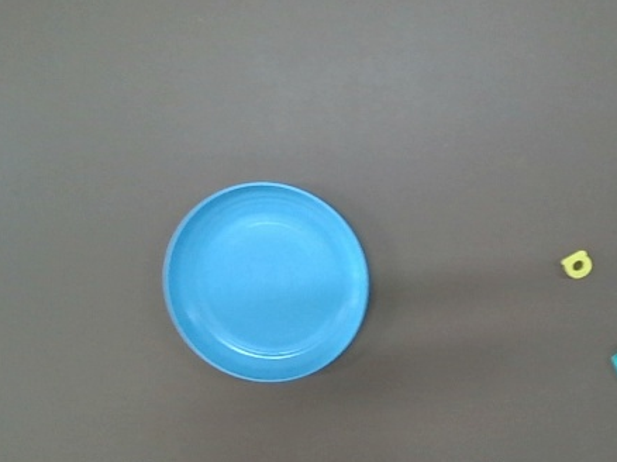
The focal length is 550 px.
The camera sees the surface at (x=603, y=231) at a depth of 0.517 meters.
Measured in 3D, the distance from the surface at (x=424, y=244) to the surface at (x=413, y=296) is 0.054 meters.
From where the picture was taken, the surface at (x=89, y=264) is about 0.571 meters away.
